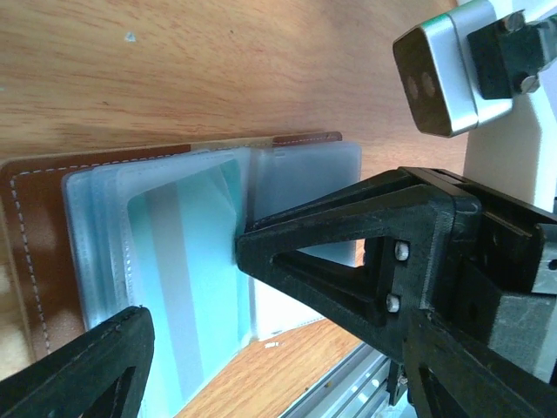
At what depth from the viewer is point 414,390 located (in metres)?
0.094

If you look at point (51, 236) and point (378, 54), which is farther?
point (378, 54)

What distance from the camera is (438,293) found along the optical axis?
0.385 ft

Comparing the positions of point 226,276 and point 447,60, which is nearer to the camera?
point 447,60

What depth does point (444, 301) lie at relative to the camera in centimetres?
11.8

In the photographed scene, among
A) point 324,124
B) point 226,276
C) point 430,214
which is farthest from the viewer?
point 324,124

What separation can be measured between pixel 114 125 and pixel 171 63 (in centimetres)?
3.0

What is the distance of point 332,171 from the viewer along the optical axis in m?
0.176

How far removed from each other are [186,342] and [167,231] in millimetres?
45

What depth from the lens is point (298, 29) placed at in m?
0.160

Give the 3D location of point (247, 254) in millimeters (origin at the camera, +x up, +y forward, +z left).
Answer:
(-20, 143, 12)

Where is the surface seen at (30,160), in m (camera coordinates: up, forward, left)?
(0.012, 0.090, 0.065)

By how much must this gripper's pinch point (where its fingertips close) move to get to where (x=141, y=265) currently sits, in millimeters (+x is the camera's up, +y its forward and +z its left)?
(15, 12, 43)

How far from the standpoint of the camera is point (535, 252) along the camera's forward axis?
9.1cm

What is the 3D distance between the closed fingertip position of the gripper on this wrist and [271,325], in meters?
0.077

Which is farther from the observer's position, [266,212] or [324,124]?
[324,124]

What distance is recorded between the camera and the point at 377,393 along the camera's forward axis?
35.7cm

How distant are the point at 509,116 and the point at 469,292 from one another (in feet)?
0.214

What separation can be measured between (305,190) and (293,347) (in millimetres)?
107

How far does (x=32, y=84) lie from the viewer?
3.44 inches

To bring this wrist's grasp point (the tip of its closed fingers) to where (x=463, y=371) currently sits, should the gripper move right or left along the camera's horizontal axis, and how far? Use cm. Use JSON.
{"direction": "right", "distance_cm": 3.8}

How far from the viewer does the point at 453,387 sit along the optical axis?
7.5 cm

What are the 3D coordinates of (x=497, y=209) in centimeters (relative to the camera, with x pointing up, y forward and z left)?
(-0.1, 11.8, -7.7)

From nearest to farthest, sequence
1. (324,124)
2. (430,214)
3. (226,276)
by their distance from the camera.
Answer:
(430,214)
(226,276)
(324,124)

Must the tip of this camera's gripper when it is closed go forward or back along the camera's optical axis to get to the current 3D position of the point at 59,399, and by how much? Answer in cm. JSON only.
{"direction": "back", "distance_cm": 3.4}

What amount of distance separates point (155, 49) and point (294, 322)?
5.41 inches

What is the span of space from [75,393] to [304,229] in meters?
0.087
